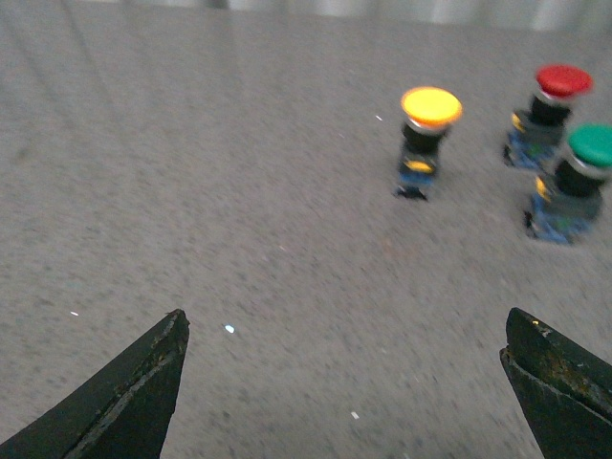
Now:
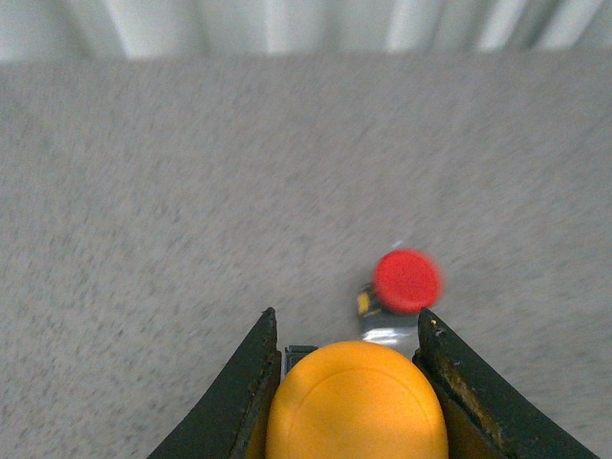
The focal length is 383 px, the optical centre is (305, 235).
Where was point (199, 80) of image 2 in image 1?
[375, 30]
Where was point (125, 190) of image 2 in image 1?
[321, 71]
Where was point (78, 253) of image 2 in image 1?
[288, 94]
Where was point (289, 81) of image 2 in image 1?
[445, 36]
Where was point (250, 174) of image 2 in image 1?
[413, 74]
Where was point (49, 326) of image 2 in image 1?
[267, 121]
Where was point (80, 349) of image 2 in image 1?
[288, 133]
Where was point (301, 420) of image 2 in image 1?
out of view
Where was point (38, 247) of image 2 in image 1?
[260, 88]
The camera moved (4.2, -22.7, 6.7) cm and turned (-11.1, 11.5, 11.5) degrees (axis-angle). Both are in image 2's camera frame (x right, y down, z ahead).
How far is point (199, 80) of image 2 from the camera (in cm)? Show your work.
Same point in image 1: (375, 30)
Lens distortion: small
Corrected for the turn = (375, 30) rotated by (11.1, -11.5, -11.5) degrees = (246, -80)
Disparity in y = -80 − 80 = -160 px
Pixels from centre = -80 − 235 = -315 px
Depth = (focal length × move down − pixels from centre × move ahead) ÷ disparity = (383 × (-22.7) − (-315) × 6.7) ÷ (-160) = (-8694.1 − (-2110.5)) ÷ (-160) = -6583.6 ÷ (-160) = 41.1 cm
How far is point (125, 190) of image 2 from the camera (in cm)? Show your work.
Same point in image 1: (321, 71)
Lens distortion: small
Corrected for the turn = (321, 71) rotated by (11.1, -11.5, -11.5) degrees = (195, -22)
Disparity in y = -22 − 190 = -212 px
Pixels from centre = -22 − 235 = -257 px
Depth = (focal length × move down − pixels from centre × move ahead) ÷ disparity = (383 × (-22.7) − (-257) × 6.7) ÷ (-212) = (-8694.1 − (-1721.9)) ÷ (-212) = -6972.2 ÷ (-212) = 32.9 cm
